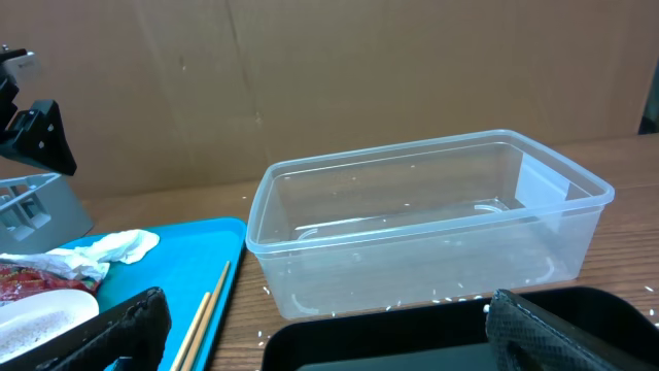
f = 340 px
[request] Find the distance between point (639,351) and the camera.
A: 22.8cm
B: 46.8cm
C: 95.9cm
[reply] A
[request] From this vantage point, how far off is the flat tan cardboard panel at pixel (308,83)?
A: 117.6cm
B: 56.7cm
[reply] B
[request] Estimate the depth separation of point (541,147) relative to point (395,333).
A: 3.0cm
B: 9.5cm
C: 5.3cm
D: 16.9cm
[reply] B
